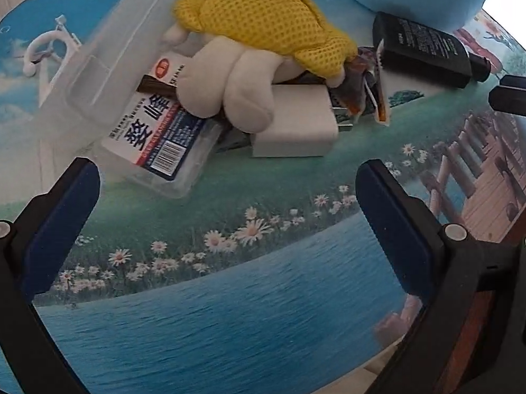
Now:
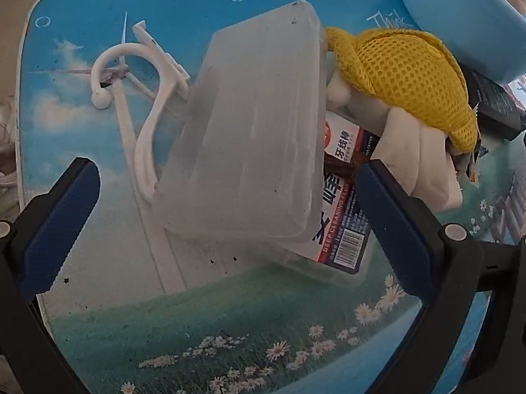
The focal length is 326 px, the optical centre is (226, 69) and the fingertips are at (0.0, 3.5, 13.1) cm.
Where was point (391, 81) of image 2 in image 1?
[212, 14]
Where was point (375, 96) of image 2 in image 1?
[203, 31]
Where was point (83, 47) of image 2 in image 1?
[28, 41]
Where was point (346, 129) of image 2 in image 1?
[184, 63]
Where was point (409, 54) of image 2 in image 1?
out of view
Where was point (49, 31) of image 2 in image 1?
[8, 34]
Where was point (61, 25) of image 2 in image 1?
[16, 29]
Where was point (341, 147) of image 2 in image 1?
[175, 76]
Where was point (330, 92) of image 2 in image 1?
[165, 35]
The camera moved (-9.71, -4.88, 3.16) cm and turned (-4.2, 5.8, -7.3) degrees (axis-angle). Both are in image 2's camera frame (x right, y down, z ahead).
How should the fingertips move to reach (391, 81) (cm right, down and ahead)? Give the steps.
Same point in image 1: (212, 14)
Lens distortion: too large to triangulate
Estimated depth ≈ 13.8 cm
Right of the camera ≈ 7.7 cm
Down from the camera ≈ 0.5 cm
From the fingertips = (right, down, depth) - fingertips = (7.7, 0.5, 13.8) - (0.0, 3.5, 13.1) = (7.7, -3.0, 0.7) cm
Between the fingers? no
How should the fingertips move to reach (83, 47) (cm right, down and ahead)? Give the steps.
Same point in image 1: (28, 41)
Lens distortion: too large to triangulate
Estimated depth ≈ 18.2 cm
Right of the camera ≈ -8.6 cm
Down from the camera ≈ -1.3 cm
From the fingertips = (right, down, depth) - fingertips = (-8.6, -1.3, 18.2) - (0.0, 3.5, 13.1) = (-8.6, -4.8, 5.1) cm
Between the fingers? no
